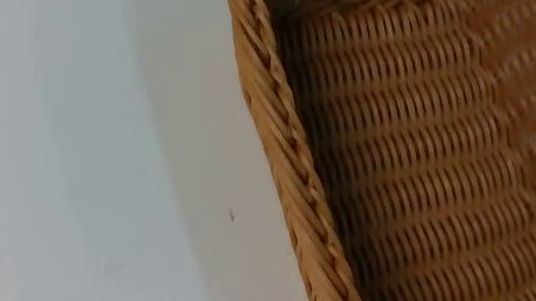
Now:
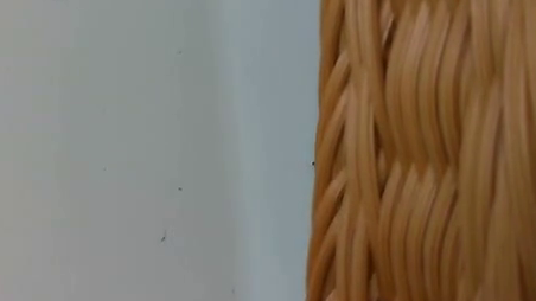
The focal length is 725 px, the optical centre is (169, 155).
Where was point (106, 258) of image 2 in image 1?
out of view
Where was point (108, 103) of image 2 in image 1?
out of view
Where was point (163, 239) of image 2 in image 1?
out of view
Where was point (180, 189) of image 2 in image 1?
out of view
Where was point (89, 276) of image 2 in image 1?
out of view
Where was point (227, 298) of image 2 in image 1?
out of view
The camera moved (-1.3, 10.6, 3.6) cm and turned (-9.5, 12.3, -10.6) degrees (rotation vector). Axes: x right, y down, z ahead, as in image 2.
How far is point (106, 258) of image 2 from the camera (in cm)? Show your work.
Same point in image 1: out of view, so can't triangulate
Depth by eye: about 32.3 cm
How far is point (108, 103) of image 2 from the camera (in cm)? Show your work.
Same point in image 1: out of view, so can't triangulate
Depth by eye: about 32.6 cm
